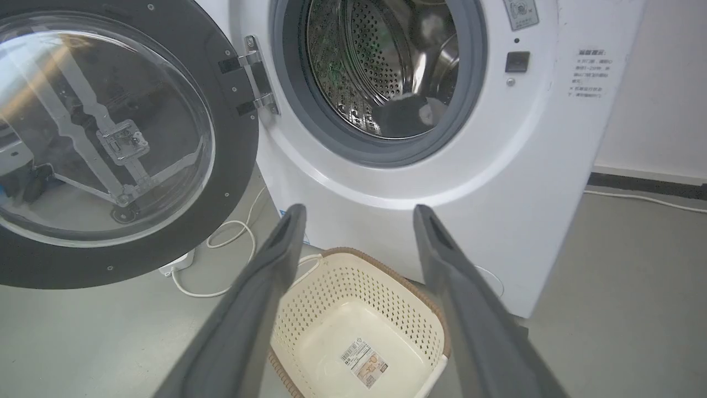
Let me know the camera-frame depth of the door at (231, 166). Approximately 0.493 m.
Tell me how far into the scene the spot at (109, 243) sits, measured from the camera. Approximately 0.393 m.
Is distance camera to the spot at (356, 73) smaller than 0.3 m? Nope.
